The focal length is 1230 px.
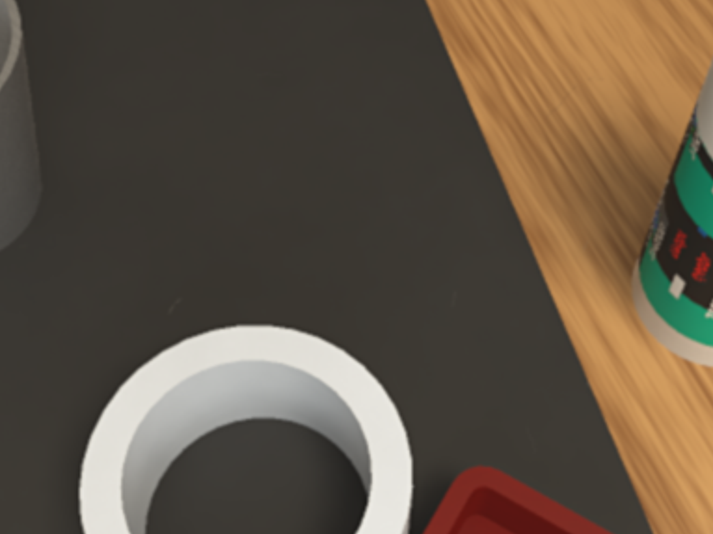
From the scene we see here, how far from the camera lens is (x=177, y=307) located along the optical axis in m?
0.460

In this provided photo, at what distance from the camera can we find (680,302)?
422 millimetres

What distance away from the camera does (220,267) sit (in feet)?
1.535

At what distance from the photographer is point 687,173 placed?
0.379 m

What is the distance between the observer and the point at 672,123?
1.639ft
